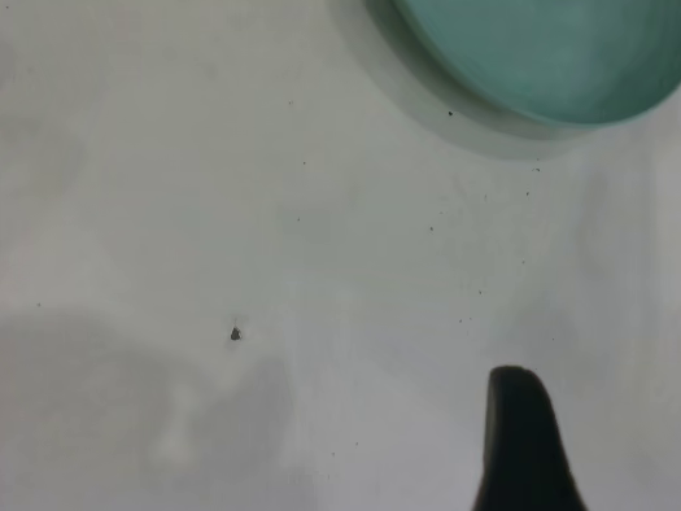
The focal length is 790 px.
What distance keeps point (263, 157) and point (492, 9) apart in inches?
5.44

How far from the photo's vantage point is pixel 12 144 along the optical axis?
0.279 m

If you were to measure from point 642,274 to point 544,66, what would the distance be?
0.381ft

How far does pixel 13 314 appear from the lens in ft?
0.895

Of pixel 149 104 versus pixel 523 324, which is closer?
pixel 149 104

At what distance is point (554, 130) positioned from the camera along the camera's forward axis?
1.261 feet

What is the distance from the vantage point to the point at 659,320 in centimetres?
39.9

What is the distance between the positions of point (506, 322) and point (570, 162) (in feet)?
0.293

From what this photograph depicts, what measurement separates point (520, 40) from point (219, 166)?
0.535 ft

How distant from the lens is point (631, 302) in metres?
0.392

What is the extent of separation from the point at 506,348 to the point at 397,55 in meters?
0.140

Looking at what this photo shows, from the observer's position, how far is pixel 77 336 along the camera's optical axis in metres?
0.280

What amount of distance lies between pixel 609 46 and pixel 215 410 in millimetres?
262

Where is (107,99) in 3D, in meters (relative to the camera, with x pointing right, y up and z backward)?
(-0.085, 0.057, -0.295)

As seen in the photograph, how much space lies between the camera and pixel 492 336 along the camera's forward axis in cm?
35.4

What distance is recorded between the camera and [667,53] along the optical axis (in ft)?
1.287

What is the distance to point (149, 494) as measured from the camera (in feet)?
0.932

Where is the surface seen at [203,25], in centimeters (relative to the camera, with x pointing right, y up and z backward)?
(-5.4, 9.0, -31.4)

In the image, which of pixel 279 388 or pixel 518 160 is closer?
pixel 279 388

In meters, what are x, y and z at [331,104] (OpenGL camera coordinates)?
(-0.004, 0.064, -0.334)

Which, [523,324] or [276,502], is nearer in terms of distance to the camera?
[276,502]
